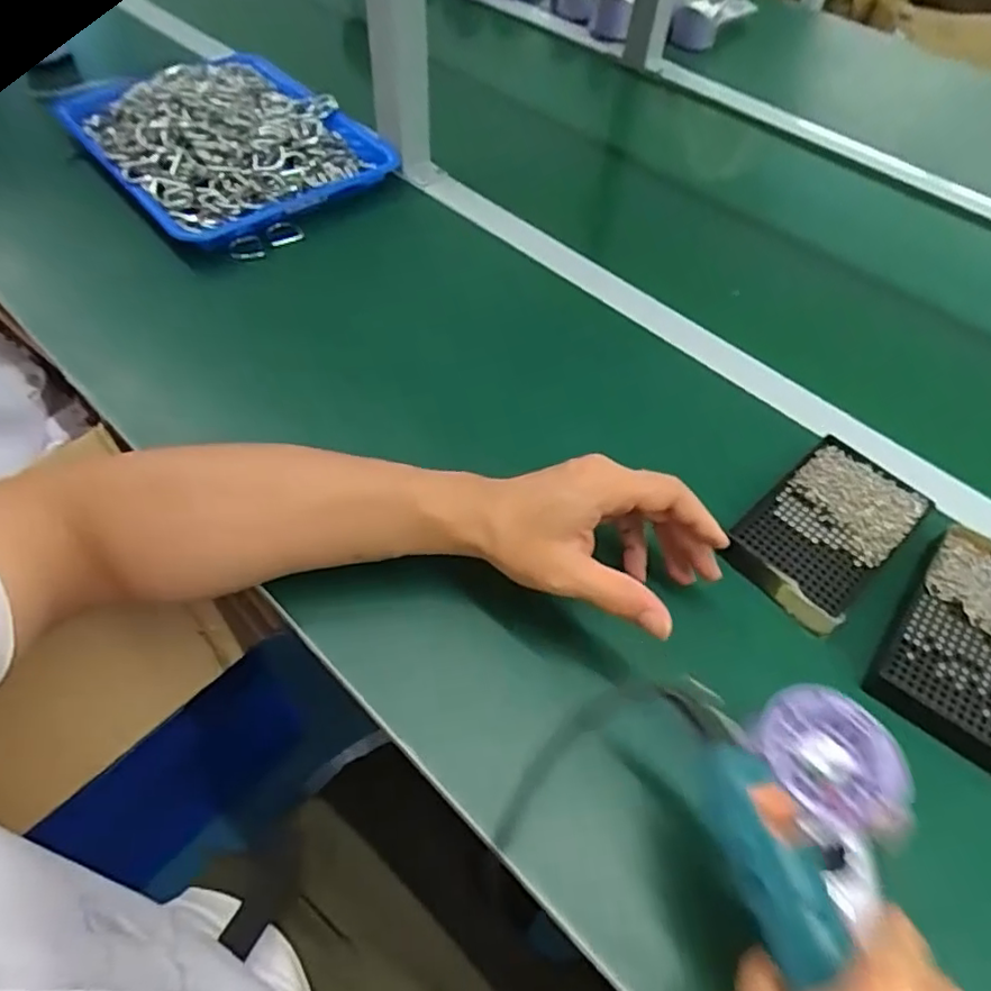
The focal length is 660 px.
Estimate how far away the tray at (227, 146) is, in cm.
69.5
